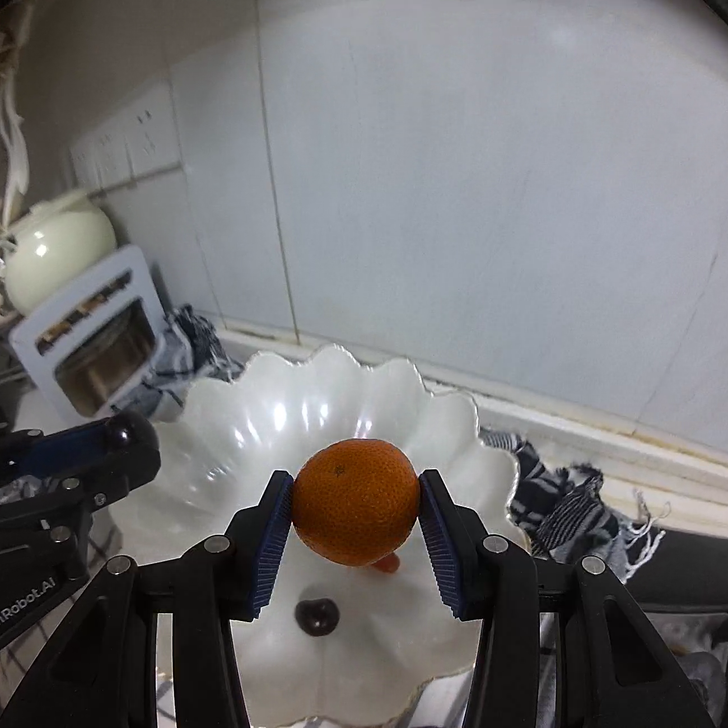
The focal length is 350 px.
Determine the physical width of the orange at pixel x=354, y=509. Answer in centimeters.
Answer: I'd put it at 4.1 cm.
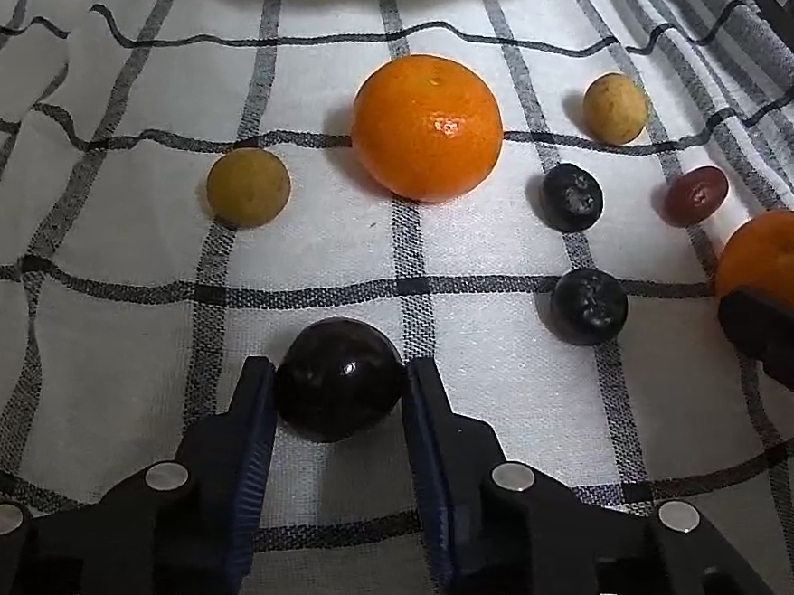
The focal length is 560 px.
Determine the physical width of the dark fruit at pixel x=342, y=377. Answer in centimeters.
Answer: I'd put it at 2.6 cm.
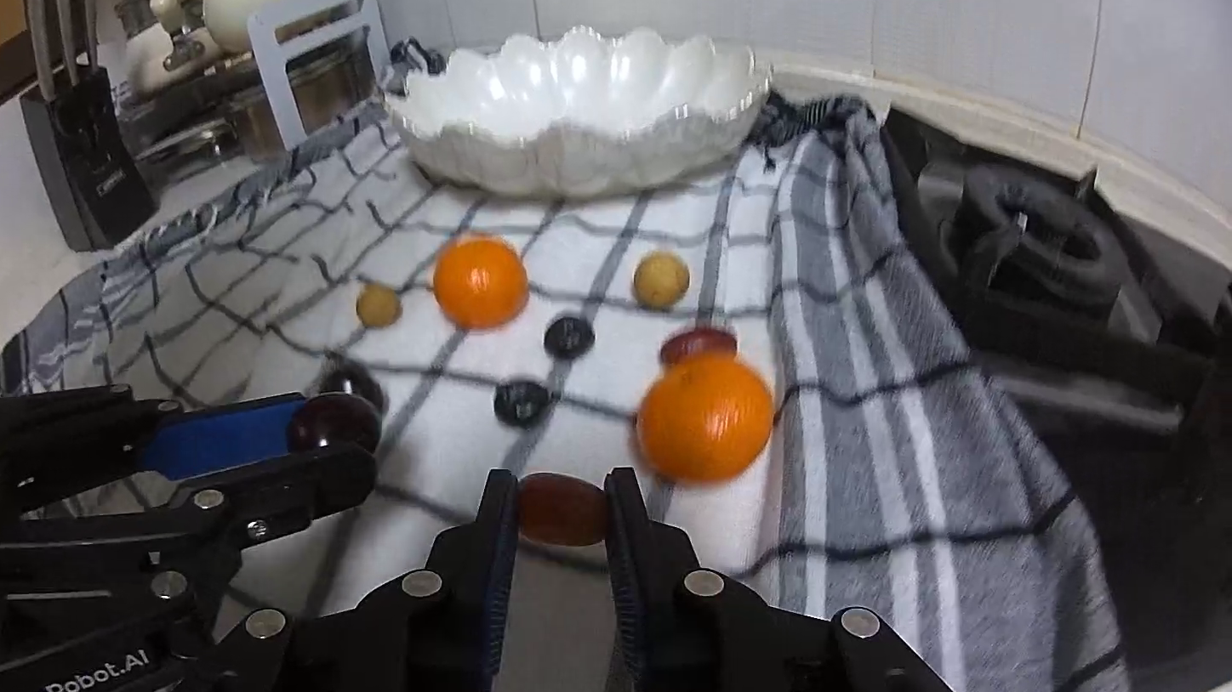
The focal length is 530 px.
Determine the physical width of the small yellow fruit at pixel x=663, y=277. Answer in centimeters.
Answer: I'd put it at 2.6 cm.
